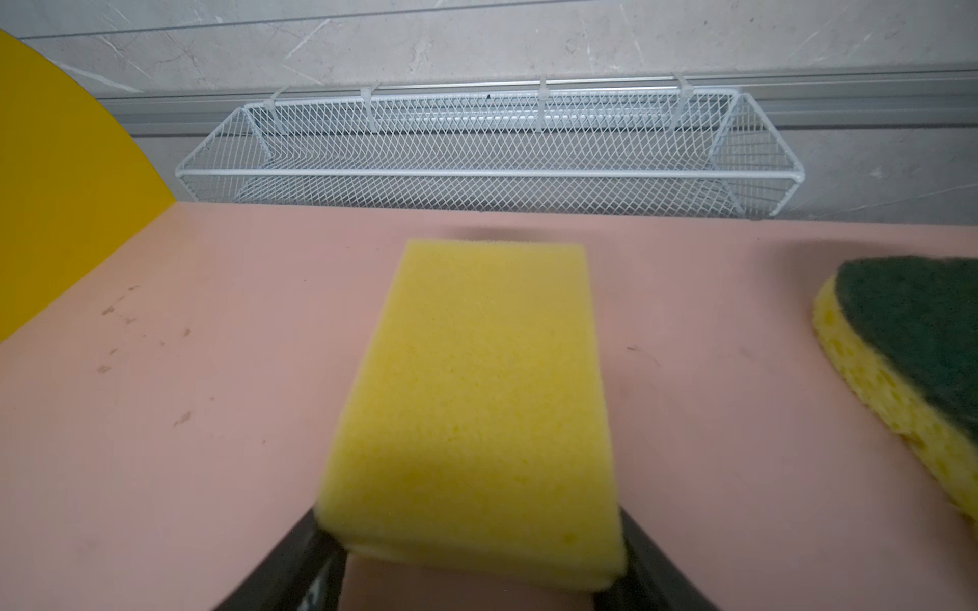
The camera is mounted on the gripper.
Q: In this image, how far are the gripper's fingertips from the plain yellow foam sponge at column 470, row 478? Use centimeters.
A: Approx. 2.8 centimeters
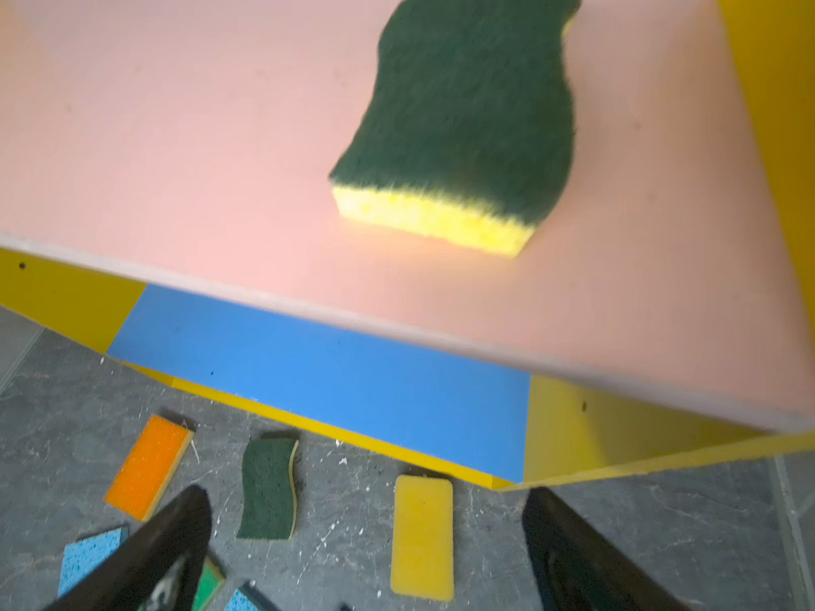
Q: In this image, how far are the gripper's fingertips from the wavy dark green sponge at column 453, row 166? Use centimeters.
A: Approx. 9.2 centimeters
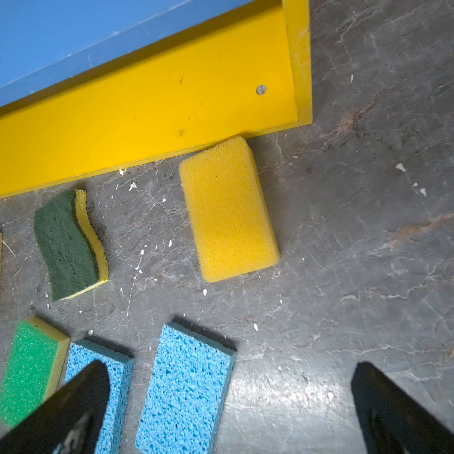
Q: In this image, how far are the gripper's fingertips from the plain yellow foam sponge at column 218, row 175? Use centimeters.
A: Approx. 17.0 centimeters
